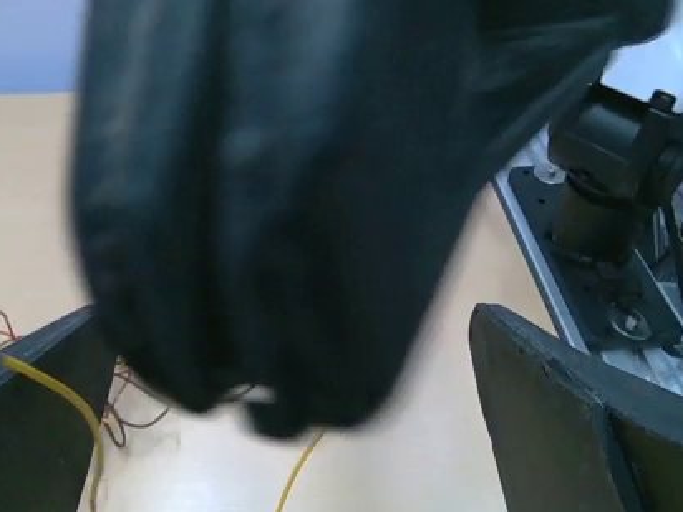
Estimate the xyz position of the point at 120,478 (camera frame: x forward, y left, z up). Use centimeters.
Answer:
(36.8, 12.7, -12.7)

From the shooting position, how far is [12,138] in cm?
60.4

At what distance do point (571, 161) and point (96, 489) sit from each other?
0.361 m

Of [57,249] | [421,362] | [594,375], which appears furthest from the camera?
[57,249]

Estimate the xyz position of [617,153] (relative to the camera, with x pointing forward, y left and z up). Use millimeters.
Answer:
(418, -176, 66)

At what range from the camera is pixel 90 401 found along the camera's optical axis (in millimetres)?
133

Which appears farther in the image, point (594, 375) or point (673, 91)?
point (673, 91)

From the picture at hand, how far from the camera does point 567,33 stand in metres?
0.081

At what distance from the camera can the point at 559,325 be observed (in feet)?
1.532

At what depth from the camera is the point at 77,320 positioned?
5.12 inches

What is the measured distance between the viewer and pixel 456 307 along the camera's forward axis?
1.564 feet

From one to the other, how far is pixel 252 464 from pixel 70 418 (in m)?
0.271

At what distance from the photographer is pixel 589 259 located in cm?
50.1

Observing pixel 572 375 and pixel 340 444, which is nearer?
pixel 572 375

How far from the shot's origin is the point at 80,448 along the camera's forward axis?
128 mm

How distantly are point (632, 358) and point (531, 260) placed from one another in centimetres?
10.4

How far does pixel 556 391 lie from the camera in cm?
10.3

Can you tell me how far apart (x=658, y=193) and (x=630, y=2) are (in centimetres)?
38.9

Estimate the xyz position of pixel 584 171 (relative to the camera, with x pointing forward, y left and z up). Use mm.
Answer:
(448, -166, 58)

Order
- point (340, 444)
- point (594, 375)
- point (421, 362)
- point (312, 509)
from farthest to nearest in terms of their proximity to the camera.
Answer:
point (421, 362), point (340, 444), point (312, 509), point (594, 375)

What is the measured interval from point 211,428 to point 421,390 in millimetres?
135

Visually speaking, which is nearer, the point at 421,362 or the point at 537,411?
the point at 537,411
